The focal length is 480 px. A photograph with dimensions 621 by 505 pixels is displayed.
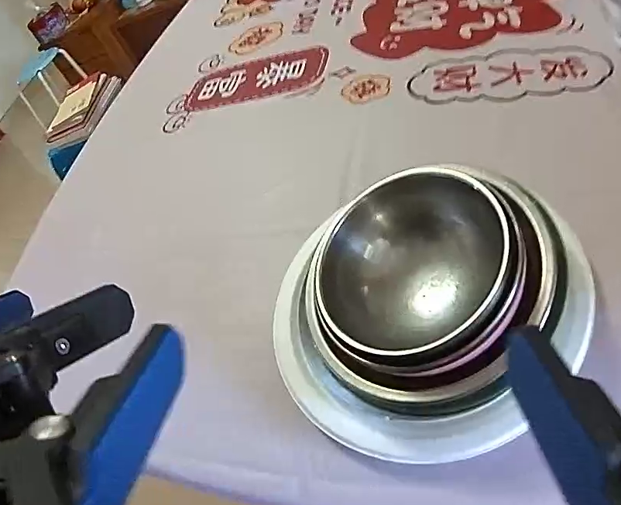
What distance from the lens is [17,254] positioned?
2006 millimetres

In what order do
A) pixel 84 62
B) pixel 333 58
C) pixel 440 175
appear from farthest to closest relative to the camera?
pixel 84 62 → pixel 333 58 → pixel 440 175

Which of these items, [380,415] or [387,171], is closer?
[380,415]

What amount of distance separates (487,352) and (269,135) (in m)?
0.37

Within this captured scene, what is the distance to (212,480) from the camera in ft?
1.04

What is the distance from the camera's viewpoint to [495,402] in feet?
0.83

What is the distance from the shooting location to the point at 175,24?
84.7 centimetres

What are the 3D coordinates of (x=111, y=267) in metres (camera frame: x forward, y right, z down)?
(0.484, -0.215, 0.020)

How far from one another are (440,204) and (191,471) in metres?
0.26

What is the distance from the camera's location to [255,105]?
560mm

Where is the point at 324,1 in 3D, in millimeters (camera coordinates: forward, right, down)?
(666, 17, -389)

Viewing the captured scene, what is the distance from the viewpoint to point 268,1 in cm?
74.1

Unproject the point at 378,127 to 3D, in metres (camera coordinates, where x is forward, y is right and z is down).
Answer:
(0.457, 0.067, -0.124)

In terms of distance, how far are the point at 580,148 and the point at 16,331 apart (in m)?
0.41

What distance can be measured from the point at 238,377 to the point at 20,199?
2.55 meters

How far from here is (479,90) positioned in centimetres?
43.6

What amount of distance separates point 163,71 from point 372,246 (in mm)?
613

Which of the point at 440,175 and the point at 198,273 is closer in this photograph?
the point at 440,175

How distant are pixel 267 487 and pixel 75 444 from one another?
0.26 m

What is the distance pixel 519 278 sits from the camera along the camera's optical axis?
0.22 m

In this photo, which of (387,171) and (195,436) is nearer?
(195,436)

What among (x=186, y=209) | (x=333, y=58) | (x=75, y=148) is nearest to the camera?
(x=186, y=209)

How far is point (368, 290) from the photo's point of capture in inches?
10.07
